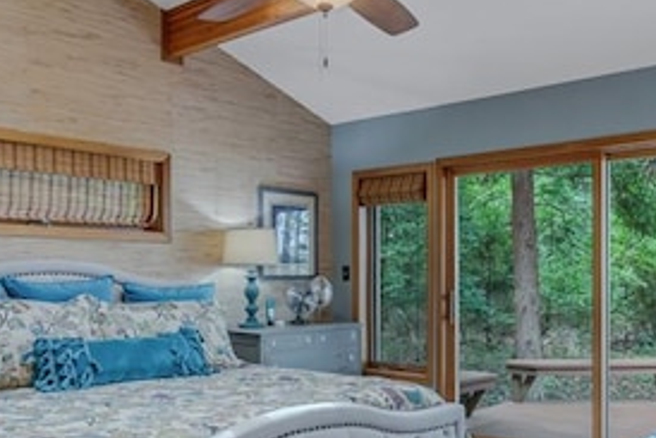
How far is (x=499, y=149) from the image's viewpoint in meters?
5.03

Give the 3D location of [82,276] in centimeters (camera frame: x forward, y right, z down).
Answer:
(459, -142, 36)

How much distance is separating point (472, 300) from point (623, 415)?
1333 mm

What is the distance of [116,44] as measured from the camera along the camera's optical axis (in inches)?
195

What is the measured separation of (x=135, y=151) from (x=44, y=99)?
0.60 metres

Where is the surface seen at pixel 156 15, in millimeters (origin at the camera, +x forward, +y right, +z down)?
(5161, -1064, -1284)

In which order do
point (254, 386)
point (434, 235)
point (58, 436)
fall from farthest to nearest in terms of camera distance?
point (434, 235) → point (254, 386) → point (58, 436)

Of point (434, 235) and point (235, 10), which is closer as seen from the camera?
point (235, 10)

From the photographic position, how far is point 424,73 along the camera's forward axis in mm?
5037

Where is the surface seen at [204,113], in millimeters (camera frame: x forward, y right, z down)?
(5357, -810, -697)

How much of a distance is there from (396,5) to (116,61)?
230cm

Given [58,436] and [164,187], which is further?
[164,187]

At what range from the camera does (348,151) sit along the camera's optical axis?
19.7 ft

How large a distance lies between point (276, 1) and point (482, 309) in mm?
2448

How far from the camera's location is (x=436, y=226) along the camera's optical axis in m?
5.34

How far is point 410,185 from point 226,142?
4.44ft

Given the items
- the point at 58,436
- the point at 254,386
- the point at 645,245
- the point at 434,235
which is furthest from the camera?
the point at 434,235

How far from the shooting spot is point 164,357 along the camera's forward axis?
3894 millimetres

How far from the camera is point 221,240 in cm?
531

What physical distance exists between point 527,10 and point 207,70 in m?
2.29

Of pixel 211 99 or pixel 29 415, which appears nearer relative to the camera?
pixel 29 415

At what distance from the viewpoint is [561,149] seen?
467 cm

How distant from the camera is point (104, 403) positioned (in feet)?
10.4
